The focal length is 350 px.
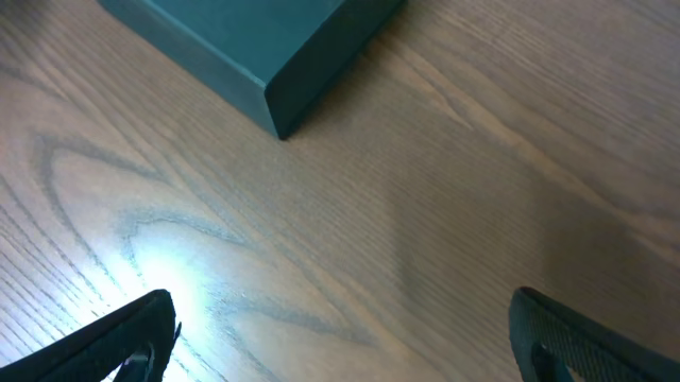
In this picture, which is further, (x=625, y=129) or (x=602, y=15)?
(x=602, y=15)

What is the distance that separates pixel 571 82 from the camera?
0.292 m

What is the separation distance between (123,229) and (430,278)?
0.230m

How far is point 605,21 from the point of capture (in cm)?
30.8

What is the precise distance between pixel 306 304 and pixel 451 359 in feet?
0.353

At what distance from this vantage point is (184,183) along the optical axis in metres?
0.265

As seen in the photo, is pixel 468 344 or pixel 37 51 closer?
pixel 468 344

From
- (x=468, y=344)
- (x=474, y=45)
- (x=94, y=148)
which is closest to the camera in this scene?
(x=468, y=344)

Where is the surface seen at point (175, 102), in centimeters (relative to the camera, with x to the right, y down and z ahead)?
(-13.2, -7.1, 28.1)

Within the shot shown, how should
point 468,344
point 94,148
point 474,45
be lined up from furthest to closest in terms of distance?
point 474,45 → point 94,148 → point 468,344

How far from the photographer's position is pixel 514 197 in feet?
0.875

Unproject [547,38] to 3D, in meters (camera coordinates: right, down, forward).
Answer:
(0.187, -0.134, 0.303)

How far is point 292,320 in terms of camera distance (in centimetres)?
24.2

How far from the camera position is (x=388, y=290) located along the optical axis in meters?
0.248

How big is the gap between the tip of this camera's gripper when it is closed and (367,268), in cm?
16.0

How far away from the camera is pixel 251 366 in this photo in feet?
0.770

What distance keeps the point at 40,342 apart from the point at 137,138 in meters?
0.158

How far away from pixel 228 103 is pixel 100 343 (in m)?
0.239

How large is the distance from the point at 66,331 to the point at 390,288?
9.02 inches

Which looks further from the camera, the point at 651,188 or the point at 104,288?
the point at 651,188

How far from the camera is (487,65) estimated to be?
0.295 meters

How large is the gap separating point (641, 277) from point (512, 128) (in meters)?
0.144

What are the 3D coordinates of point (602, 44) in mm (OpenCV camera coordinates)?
(236, -129, 303)

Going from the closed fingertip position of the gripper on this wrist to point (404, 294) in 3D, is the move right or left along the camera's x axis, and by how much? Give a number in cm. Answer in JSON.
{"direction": "right", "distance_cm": 4.9}

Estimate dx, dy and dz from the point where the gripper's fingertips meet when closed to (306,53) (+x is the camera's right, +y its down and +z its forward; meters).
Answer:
(-0.018, -0.118, 0.117)

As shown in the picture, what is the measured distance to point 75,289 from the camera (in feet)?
0.803

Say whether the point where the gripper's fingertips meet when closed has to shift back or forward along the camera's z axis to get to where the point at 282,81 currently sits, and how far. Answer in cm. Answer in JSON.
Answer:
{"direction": "forward", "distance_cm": 11.3}
